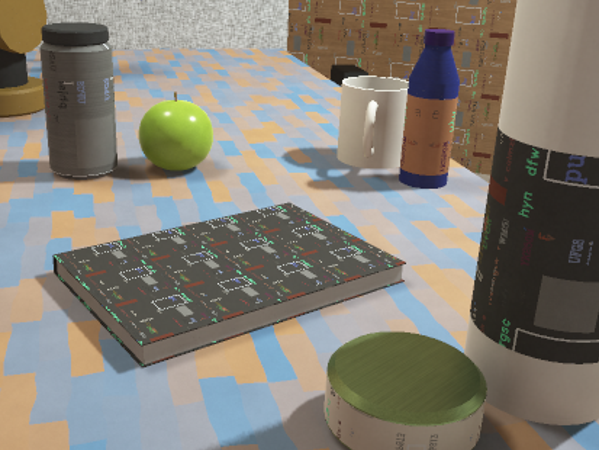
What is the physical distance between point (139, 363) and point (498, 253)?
8.73 inches

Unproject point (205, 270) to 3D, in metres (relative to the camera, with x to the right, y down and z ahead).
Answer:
(-0.069, 0.034, 0.536)

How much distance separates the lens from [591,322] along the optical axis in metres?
0.391

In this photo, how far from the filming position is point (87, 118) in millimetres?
728

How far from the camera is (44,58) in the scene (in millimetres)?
713

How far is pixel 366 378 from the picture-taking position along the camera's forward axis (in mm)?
386

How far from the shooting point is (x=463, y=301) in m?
0.547

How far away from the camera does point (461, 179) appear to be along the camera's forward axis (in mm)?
814

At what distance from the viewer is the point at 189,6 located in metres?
1.525

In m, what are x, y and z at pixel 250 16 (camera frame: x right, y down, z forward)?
(-0.106, -0.446, 1.567)

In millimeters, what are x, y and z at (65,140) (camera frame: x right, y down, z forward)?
(-236, -86, 734)

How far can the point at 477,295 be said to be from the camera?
0.429 metres

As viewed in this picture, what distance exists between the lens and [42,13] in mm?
988
